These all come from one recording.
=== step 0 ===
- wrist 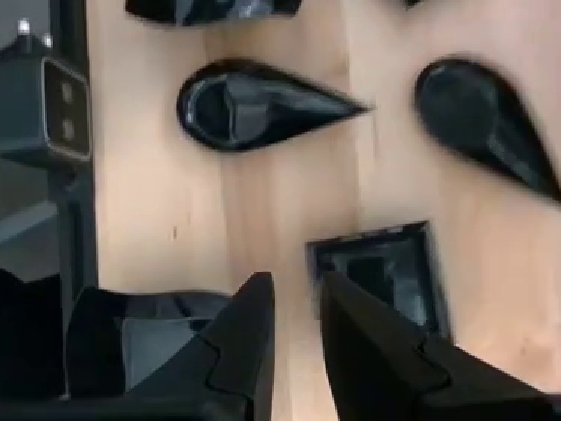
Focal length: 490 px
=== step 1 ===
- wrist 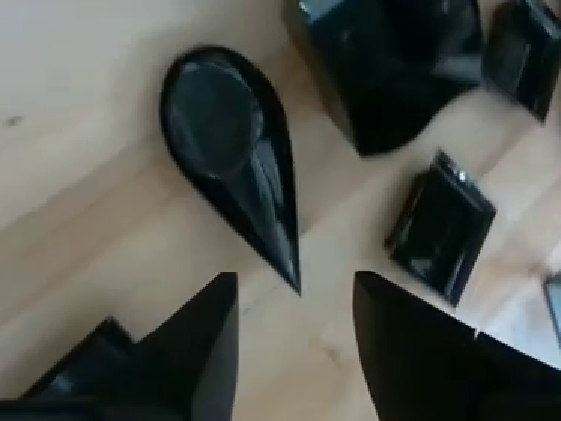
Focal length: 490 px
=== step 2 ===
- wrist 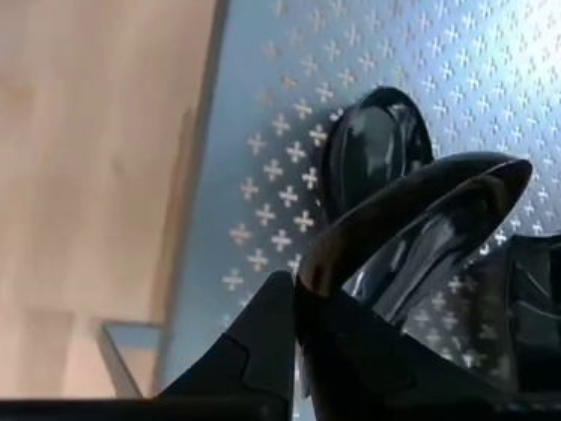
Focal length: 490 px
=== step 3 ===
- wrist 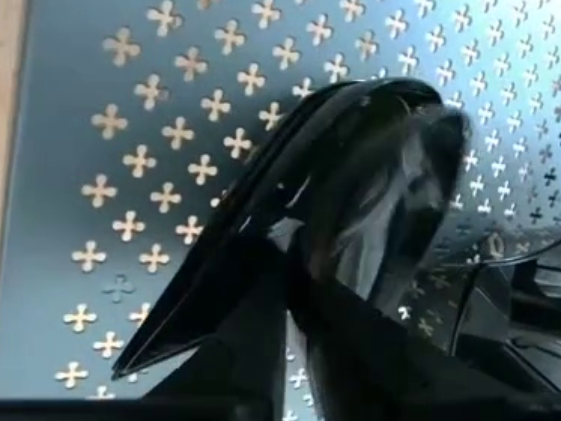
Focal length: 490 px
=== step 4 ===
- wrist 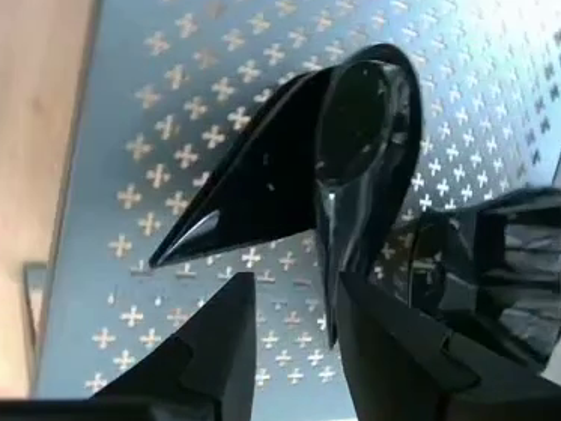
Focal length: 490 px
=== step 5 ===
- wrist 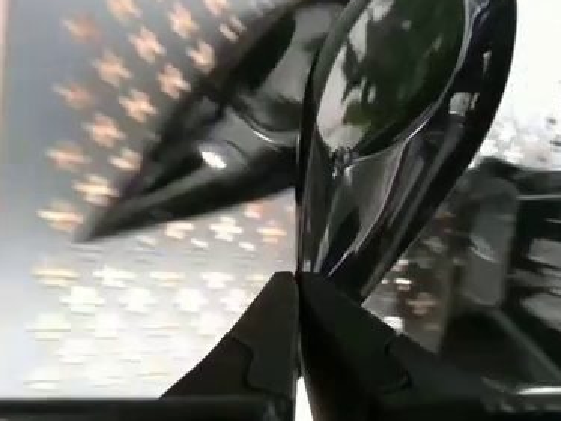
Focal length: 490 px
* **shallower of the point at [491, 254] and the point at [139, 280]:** The point at [139, 280]
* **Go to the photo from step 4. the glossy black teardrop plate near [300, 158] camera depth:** 15.5 centimetres
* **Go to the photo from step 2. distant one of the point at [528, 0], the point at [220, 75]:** The point at [528, 0]
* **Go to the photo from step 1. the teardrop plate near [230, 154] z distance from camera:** 18.2 centimetres
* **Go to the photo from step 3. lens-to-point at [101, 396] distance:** 12.5 centimetres
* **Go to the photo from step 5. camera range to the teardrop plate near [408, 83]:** 13.0 centimetres
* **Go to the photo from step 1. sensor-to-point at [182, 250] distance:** 18.6 centimetres
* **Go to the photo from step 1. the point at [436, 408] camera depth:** 7.2 centimetres
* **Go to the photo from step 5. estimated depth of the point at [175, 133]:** 13.5 centimetres
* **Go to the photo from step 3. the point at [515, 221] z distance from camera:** 19.0 centimetres
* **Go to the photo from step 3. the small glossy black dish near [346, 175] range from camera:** 10.5 centimetres
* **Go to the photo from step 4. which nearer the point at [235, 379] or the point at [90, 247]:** The point at [235, 379]
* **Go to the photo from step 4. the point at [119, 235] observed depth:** 15.3 centimetres
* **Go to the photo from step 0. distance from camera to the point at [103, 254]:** 25.4 centimetres
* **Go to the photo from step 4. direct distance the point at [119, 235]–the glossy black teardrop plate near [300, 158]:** 6.2 centimetres
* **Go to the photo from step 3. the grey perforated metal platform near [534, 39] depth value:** 16.5 centimetres
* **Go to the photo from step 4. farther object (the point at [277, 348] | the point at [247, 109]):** The point at [277, 348]
